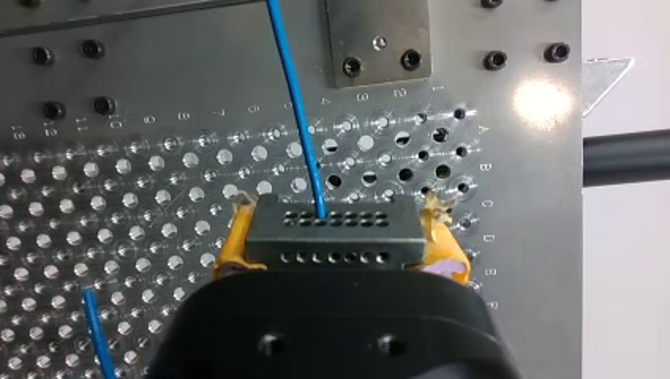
3D distance between the surface at (365, 75) and the surface at (643, 303): 0.232 metres
the surface at (345, 292) camera depth: 0.084 metres
which nearer the surface at (643, 303) or the surface at (365, 75): The surface at (365, 75)
dist the surface at (321, 283) to the surface at (187, 166): 0.211 metres
nearest to cam (the surface at (68, 52)|the surface at (321, 283)): The surface at (321, 283)
distance the surface at (345, 292) to the surface at (594, 139): 0.263 metres
sensor-to-surface at (594, 139) distance: 0.289 metres
